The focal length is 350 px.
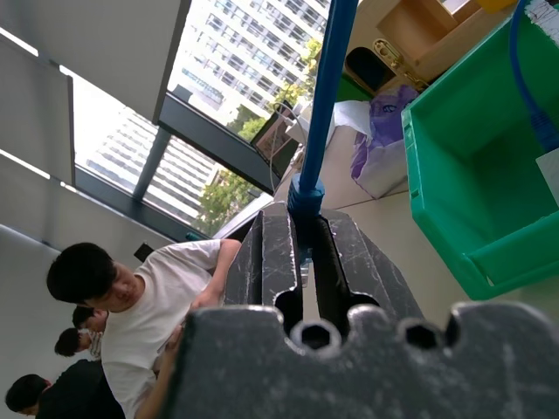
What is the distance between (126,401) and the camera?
987mm

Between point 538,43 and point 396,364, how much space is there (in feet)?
0.901

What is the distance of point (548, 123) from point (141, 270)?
1027 mm

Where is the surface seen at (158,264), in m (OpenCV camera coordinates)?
(-0.345, 0.164, 1.047)

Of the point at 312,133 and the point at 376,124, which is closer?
the point at 312,133

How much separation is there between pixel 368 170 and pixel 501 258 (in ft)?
0.674

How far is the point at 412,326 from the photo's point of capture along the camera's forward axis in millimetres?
59

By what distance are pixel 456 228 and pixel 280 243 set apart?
17.9 cm

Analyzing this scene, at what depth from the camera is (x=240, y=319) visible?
0.057m

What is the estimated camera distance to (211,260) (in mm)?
1086

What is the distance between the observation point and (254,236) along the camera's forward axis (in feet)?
0.260

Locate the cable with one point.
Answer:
(327, 97)

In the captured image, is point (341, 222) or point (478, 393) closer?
point (478, 393)

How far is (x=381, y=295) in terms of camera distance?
0.065 meters

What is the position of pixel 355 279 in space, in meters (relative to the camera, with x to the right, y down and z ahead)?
(0.016, 0.013, 0.067)

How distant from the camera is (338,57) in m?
0.068

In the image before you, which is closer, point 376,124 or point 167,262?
point 376,124

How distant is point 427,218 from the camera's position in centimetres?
20.4
